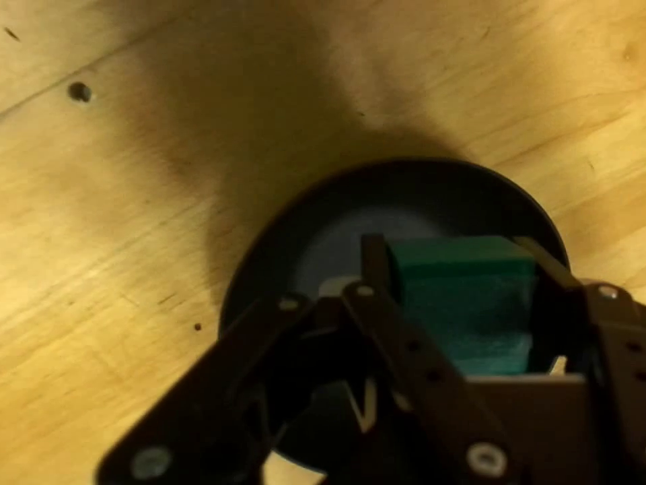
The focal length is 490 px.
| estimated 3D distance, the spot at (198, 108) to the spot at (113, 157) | 5cm |
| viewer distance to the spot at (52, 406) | 33cm |
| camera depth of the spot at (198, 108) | 28cm |
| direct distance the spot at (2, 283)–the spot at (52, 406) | 9cm |
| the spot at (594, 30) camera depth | 29cm |
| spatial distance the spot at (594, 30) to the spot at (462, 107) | 9cm |
